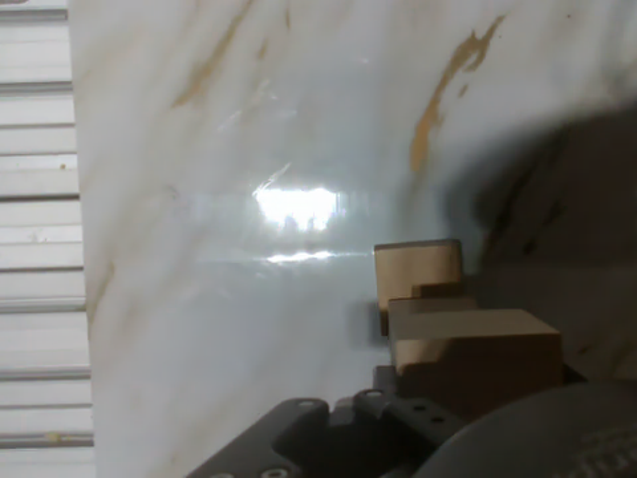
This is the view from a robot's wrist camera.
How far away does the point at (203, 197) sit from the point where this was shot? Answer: 39.2 cm.
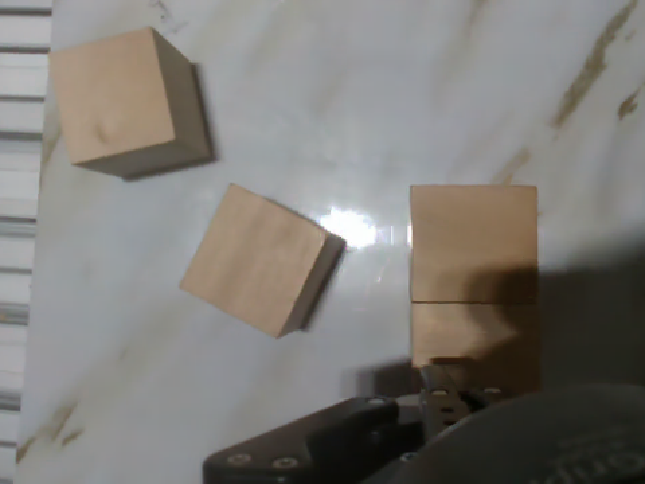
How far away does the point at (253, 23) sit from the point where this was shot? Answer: 30.3 cm.
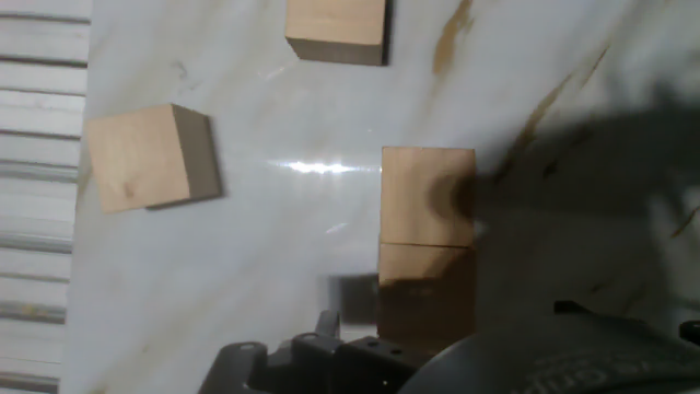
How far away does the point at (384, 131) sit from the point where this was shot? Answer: 30.0 cm.
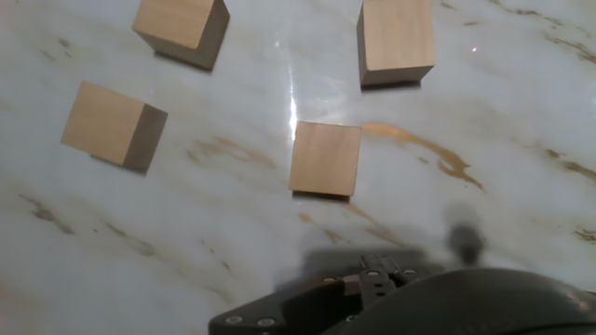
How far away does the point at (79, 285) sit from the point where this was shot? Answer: 35.0 cm.
